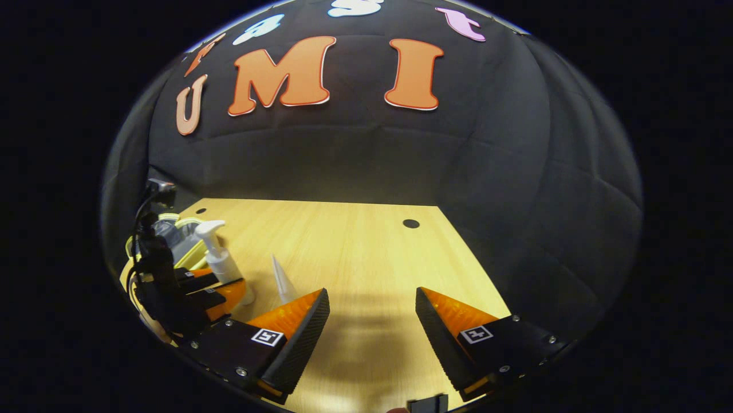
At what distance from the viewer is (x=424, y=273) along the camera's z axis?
1.199 feet

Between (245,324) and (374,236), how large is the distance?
432 millimetres

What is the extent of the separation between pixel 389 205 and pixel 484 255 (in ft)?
1.54

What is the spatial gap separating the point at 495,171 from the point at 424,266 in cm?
46.2

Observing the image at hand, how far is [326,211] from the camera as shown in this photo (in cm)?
59.7

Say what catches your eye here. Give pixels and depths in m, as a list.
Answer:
- bottle (221, 261): 0.203 m

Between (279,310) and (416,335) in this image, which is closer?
(279,310)

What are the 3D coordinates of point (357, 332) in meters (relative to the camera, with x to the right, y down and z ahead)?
(-0.017, 0.218, 0.235)

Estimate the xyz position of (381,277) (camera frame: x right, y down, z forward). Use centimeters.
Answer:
(2.8, 15.4, 35.5)

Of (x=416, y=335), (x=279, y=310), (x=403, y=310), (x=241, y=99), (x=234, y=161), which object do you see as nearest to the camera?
(x=279, y=310)

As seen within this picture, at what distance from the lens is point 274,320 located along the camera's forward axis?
3.41 inches

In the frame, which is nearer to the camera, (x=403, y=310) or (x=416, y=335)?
(x=416, y=335)

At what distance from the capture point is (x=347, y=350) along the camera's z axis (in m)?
0.20

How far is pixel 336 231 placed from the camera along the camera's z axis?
1.645 feet

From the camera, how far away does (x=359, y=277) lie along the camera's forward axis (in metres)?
0.35

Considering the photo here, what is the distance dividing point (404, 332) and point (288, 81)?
729mm

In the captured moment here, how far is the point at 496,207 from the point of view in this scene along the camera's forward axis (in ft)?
1.82

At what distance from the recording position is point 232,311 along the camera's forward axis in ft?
0.74
